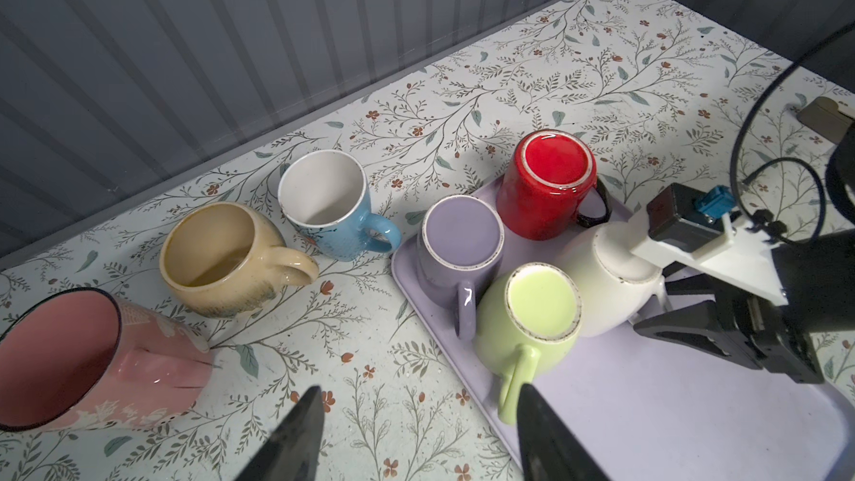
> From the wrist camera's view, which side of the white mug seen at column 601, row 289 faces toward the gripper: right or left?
left
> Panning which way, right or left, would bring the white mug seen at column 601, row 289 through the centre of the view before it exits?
right
